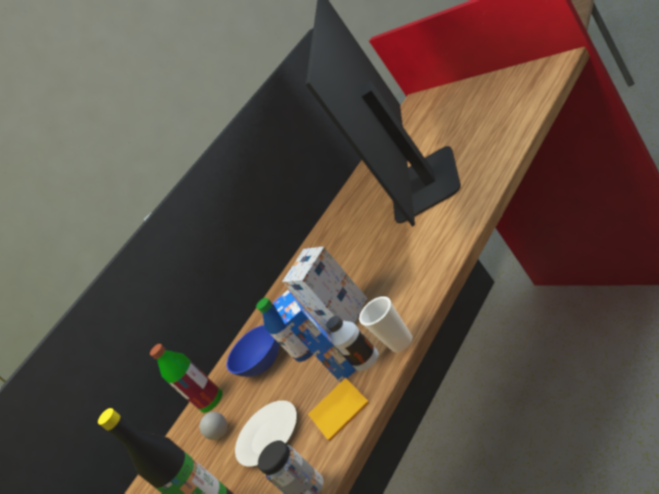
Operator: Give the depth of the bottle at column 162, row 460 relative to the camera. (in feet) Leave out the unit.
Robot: 4.0
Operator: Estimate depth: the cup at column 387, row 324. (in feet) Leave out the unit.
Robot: 4.4
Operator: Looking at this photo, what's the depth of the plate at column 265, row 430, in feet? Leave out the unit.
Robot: 4.7
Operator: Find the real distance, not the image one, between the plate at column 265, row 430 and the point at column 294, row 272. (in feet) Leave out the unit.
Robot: 1.0
